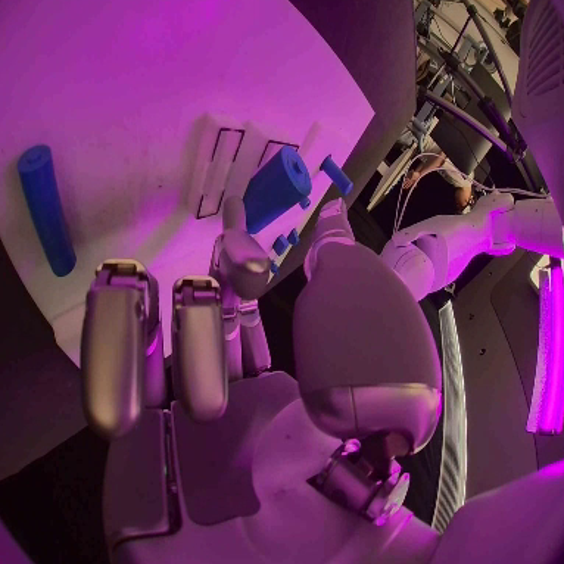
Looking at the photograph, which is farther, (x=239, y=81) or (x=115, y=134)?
(x=239, y=81)

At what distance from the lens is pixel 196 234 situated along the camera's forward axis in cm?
15.2

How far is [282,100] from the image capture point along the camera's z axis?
11.4 cm

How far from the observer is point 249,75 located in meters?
0.084

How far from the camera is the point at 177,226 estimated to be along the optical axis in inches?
5.03

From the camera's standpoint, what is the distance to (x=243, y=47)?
0.069 meters

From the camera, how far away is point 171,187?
101 millimetres

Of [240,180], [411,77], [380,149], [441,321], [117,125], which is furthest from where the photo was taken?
[441,321]

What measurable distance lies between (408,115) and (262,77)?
58.7cm

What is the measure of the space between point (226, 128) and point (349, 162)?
30.4 cm

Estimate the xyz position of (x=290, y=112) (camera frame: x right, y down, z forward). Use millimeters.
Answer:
(8, -103, 128)

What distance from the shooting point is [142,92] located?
0.174 ft

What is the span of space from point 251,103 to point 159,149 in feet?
0.192

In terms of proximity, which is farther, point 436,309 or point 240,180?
point 436,309

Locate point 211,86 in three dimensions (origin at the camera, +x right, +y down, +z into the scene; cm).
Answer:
(-3.4, -7.7, 7.4)

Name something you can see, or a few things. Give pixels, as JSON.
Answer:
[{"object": "blue cylinder", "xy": [277, 186]}]

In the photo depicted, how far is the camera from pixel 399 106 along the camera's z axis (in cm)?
31.9

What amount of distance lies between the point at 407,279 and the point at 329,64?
29.7 centimetres
